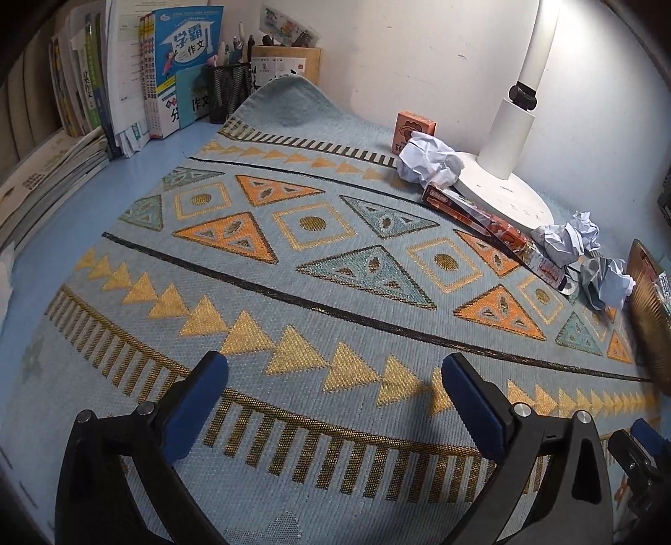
Q: What depth does the camera see the point at 467,467 at? Tell me briefly.
A: Approximately 9 centimeters.
Q: Checking: how far is the point at 524,242 from my camera right now? Tell me briefly.
A: 18 centimeters or so.
Q: What's the camera's distance to the point at 525,397? Tell me briefly.
A: Close to 11 centimeters.
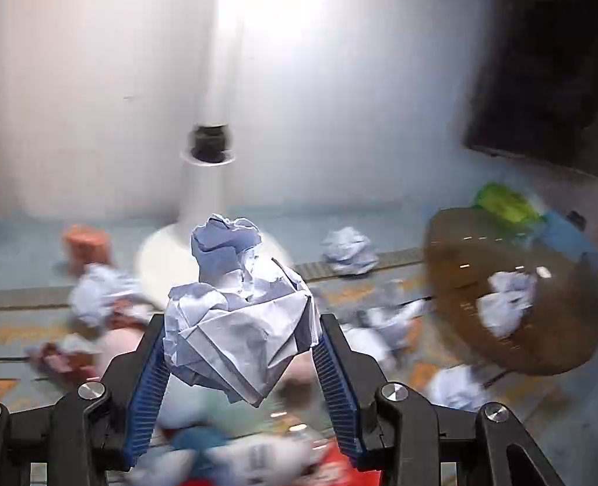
Q: What depth does the camera see the point at 126,78 at? Tell me briefly.
A: Approximately 31 centimeters.
Q: Checking: how far is the point at 533,157 from my camera right now? Tell me briefly.
A: 48 centimeters or so.
Q: What's the camera's distance to the point at 76,147? Tell me briefly.
A: Close to 32 centimeters.
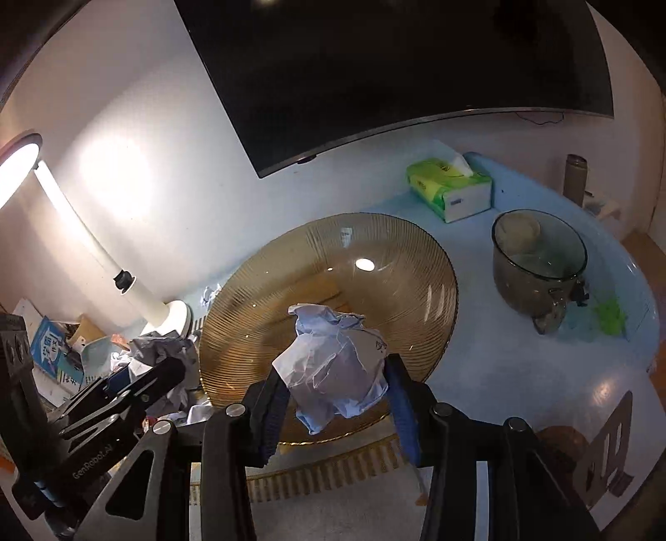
Q: What depth does the camera see the point at 185,133 at? Tell me briefly.
A: Approximately 29 centimeters.
Q: Checking: how far is the point at 139,306 from my camera right now? Tell me briefly.
A: 37 centimeters or so.
Q: What's the camera's distance to the point at 249,343? Tell me briefly.
A: Close to 30 centimeters.
